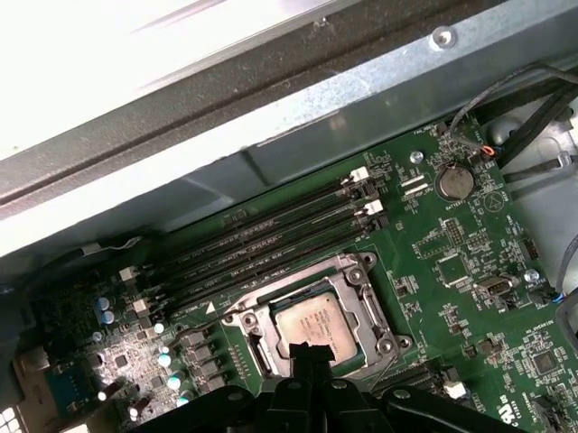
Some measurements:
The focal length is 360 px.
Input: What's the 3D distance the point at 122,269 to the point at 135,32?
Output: 16.5 centimetres
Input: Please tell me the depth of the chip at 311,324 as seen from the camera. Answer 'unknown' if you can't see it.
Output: 21.3 centimetres
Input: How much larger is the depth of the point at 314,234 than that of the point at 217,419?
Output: 12.4 centimetres
